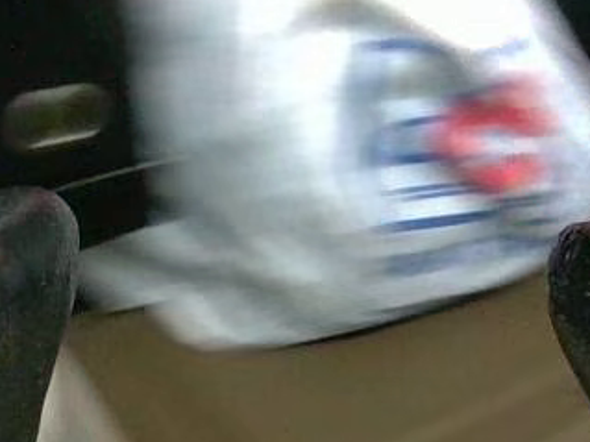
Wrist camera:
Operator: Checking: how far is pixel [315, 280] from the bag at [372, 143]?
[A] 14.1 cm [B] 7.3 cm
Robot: B
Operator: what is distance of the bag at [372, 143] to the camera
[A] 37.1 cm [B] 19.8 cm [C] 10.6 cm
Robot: A
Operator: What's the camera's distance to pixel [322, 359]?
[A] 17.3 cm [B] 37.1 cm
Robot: B
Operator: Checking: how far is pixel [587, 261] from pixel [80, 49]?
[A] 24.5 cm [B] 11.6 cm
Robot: A
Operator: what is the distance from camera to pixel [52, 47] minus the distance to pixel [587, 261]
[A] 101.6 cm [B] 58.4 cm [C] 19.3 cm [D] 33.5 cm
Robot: C
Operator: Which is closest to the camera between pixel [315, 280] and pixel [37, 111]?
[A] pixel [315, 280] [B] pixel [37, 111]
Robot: B
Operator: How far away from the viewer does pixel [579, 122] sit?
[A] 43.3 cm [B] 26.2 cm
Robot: A
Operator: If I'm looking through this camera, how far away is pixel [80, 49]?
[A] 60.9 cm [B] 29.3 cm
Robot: B
